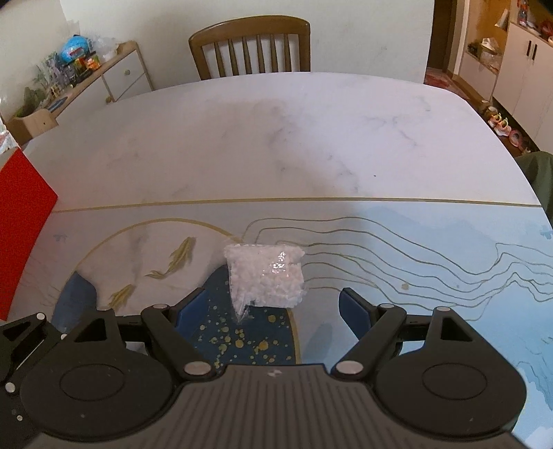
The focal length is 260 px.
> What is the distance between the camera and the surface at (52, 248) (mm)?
236 millimetres.
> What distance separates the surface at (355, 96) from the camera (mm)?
325 millimetres.
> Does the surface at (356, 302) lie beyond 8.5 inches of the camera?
No.
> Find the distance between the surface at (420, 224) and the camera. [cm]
20.1 centimetres.
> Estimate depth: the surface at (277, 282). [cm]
16.4 centimetres.
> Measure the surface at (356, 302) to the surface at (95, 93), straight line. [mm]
987 millimetres.
